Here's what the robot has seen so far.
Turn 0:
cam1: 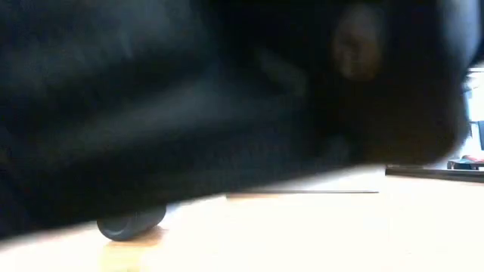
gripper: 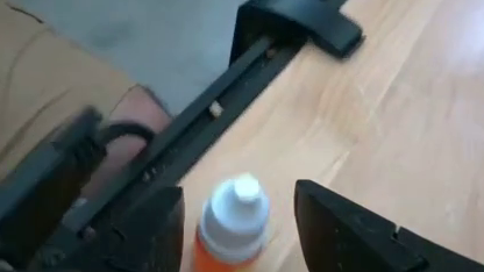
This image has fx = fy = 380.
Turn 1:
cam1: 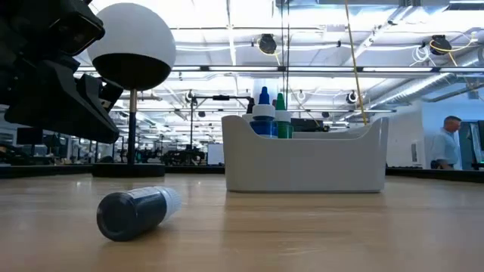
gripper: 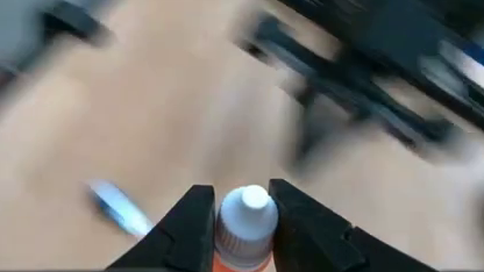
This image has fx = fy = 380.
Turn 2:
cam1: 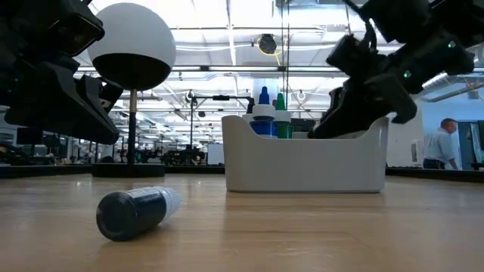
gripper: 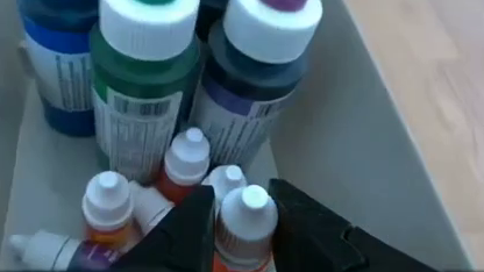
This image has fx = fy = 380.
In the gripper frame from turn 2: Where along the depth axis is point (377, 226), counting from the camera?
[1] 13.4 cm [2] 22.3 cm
1
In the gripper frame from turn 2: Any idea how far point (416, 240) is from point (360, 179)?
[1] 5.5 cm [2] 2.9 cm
2
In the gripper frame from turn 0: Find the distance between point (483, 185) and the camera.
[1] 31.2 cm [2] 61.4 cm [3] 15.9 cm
3
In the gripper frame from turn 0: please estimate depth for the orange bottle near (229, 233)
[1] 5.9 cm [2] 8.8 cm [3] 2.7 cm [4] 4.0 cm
2
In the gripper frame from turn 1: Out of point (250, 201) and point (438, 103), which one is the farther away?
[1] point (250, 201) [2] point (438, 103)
2
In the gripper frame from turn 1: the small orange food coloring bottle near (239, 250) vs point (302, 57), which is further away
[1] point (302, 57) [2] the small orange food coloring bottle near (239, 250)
1
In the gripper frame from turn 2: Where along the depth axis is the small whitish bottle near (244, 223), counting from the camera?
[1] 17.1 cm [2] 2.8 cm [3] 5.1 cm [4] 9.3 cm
4
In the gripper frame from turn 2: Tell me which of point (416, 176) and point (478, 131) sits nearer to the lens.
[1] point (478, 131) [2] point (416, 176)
2
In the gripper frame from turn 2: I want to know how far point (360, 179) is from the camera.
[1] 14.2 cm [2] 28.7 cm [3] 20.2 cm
1
